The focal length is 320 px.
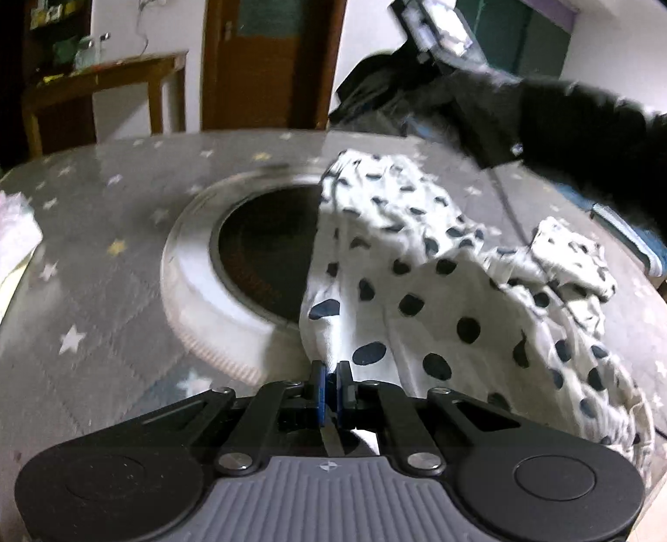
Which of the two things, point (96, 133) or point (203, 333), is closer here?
point (203, 333)

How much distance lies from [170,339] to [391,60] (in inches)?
11.32

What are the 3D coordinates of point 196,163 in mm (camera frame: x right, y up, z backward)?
(-186, 149, -398)

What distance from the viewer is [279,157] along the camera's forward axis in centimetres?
44.2

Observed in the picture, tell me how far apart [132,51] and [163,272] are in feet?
7.158

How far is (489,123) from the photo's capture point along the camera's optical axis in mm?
234

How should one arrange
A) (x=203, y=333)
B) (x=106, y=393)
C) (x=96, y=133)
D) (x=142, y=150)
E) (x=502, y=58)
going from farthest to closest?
(x=502, y=58)
(x=96, y=133)
(x=142, y=150)
(x=203, y=333)
(x=106, y=393)

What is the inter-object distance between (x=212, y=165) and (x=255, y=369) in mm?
315

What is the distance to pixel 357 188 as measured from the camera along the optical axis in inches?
14.56

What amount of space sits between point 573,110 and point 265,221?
0.982ft

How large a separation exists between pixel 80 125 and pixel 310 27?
1763 millimetres

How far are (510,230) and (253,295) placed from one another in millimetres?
343

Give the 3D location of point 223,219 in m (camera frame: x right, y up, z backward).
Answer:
(-0.110, 0.053, -0.310)

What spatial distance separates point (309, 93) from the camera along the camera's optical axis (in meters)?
2.140

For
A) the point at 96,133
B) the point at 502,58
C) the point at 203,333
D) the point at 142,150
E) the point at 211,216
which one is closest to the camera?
the point at 203,333

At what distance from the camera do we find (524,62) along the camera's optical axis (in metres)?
2.520

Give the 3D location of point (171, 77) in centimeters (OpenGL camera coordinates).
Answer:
(-104.1, 128.1, -163.0)

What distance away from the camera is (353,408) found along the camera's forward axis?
0.316 feet

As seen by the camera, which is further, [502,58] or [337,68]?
[502,58]

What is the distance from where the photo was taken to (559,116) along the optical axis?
0.602 feet

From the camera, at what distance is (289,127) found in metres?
2.295

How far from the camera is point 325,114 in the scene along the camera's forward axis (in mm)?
2090

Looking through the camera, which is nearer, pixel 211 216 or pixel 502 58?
pixel 211 216
